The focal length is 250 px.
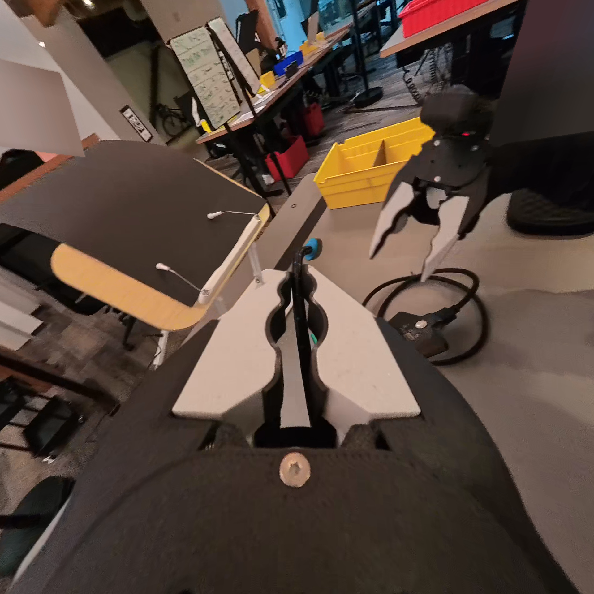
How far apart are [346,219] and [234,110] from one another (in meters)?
1.04

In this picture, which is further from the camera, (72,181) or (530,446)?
(72,181)

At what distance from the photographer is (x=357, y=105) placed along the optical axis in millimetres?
3314

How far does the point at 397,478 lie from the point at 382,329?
50mm

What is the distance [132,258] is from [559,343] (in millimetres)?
622

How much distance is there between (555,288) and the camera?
36.4 centimetres

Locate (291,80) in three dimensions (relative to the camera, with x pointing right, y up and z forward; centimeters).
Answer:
(-5.2, 209.3, 240.7)

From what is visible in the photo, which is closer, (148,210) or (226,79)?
(148,210)

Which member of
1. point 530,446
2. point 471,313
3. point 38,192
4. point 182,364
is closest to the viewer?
point 182,364

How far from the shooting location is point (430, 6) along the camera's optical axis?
1221mm

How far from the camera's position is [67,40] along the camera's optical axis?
16.122ft

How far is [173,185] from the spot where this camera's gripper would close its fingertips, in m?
0.46

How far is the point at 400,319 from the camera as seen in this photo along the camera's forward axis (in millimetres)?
376

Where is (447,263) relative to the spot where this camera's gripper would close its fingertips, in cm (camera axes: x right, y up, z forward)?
(28.0, 4.7, 31.1)

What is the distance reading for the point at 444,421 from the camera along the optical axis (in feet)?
0.20

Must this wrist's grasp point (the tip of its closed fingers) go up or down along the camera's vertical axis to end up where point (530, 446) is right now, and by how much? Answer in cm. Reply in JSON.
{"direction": "down", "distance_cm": 18.0}

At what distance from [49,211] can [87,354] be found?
2340 mm

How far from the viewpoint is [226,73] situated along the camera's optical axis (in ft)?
3.93

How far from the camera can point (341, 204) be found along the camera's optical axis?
0.71m

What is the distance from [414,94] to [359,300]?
6.924 ft

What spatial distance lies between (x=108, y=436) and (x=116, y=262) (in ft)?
1.38

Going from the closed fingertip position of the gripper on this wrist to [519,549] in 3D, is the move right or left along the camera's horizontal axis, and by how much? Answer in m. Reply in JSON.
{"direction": "right", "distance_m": 0.038}

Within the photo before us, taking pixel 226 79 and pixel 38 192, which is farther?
pixel 226 79

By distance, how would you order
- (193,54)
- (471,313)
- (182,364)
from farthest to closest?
(193,54) → (471,313) → (182,364)

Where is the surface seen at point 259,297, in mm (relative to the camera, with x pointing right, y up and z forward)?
(-16, 0, 107)

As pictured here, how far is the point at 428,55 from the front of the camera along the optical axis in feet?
10.63

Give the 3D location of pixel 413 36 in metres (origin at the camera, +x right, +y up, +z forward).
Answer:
(0.602, 1.351, 1.292)
